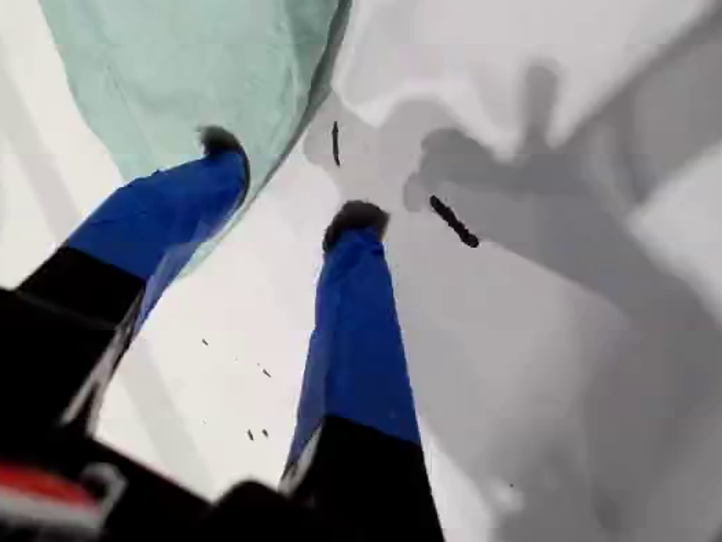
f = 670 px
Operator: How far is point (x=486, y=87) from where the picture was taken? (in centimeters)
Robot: 17.0 cm, roughly.
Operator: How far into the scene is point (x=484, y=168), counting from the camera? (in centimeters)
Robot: Approximately 17.5 cm.
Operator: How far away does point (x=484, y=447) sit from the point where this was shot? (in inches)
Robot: 7.7 in from the camera.
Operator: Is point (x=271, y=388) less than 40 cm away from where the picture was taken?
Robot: yes
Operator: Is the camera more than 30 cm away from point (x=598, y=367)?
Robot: no
